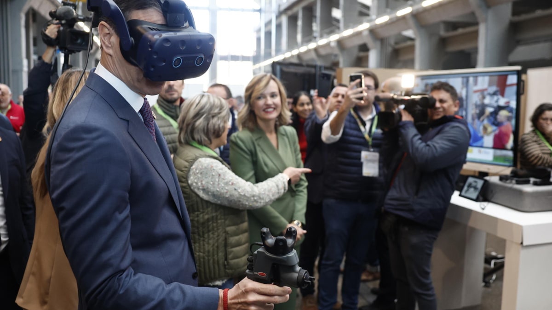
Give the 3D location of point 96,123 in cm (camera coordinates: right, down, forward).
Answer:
(-34, -6, 82)

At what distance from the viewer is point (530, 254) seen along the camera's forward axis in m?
2.24

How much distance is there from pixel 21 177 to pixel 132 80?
4.35 ft

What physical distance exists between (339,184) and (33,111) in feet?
5.94

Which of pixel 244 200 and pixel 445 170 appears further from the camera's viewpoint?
pixel 445 170

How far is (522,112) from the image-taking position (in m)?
5.93

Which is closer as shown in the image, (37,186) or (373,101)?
(37,186)

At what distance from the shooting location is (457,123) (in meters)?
2.40

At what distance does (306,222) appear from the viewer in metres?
3.41

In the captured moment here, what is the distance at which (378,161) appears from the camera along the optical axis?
2.83 meters

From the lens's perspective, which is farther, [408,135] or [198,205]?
[408,135]

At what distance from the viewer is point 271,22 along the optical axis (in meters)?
21.5

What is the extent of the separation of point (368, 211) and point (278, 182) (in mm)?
1007

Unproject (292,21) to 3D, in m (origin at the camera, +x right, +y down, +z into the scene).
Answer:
(0.77, -6.29, 20.44)

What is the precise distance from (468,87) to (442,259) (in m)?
2.74

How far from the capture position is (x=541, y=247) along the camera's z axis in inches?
89.3

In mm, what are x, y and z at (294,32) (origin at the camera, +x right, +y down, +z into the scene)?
(850, -5747, 20359)

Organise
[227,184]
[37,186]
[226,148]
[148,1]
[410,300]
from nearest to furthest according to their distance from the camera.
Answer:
1. [148,1]
2. [37,186]
3. [227,184]
4. [410,300]
5. [226,148]

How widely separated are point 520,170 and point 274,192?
1.62 meters

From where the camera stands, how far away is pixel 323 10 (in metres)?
16.8

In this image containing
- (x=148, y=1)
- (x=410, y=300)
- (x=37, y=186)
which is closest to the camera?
(x=148, y=1)

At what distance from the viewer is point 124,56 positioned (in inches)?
35.2

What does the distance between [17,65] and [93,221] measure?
7.83m
